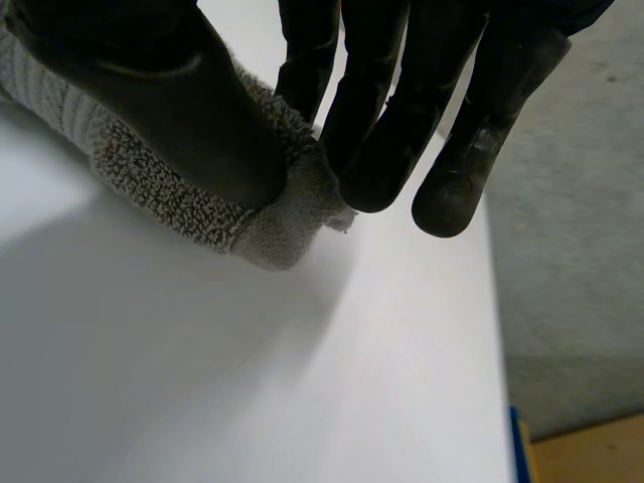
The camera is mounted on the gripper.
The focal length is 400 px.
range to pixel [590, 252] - 60 centimetres
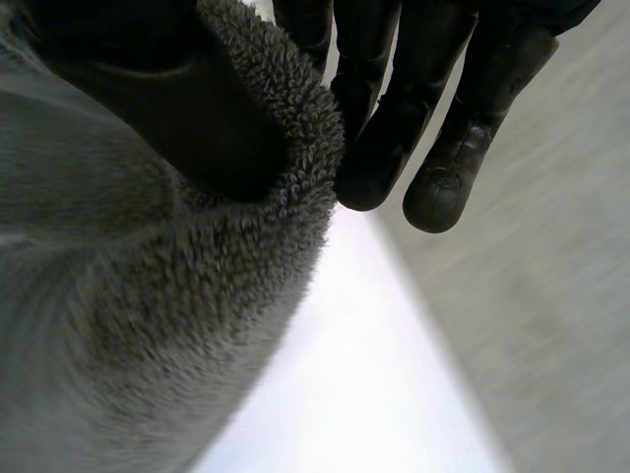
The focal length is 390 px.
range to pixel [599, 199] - 51 centimetres
